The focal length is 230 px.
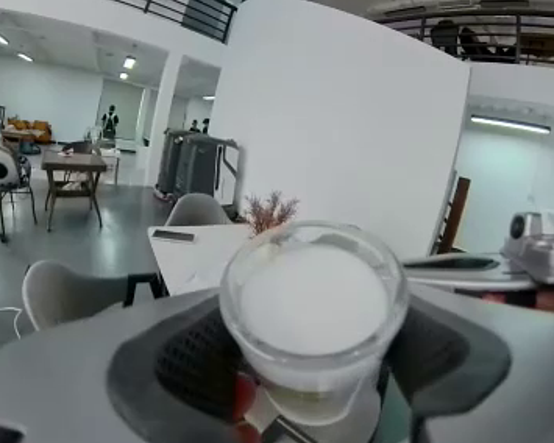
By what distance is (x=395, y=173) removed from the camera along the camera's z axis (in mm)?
1581

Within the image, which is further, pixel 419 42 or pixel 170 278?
pixel 419 42

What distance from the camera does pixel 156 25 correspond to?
2.794 metres

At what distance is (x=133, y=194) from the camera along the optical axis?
136.90 inches

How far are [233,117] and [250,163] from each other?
2.962 feet

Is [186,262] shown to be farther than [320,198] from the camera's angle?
No

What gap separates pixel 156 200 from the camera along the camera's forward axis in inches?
135.94

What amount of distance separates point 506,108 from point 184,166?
4.494m

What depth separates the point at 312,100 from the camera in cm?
211.8

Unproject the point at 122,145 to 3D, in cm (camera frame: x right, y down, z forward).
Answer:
(-463.1, -200.7, 622.4)

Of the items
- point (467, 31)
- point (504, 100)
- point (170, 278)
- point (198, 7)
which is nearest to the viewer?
point (170, 278)

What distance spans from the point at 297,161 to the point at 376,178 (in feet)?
3.013

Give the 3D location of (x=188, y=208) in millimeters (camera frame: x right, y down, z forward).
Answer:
(-514, -64, 1353)

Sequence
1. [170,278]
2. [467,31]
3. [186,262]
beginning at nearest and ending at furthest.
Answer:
[170,278]
[186,262]
[467,31]

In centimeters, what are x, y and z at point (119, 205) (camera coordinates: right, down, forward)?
(-212.0, -13.7, 296.1)

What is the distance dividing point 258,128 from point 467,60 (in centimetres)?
334.6

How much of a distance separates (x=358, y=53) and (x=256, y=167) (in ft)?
5.825

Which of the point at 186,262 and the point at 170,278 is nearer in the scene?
the point at 170,278

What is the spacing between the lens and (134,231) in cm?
241.7

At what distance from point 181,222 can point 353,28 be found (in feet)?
7.198

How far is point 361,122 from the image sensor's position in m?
1.743

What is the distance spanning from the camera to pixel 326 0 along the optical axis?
14.498ft

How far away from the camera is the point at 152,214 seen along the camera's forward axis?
292.7cm
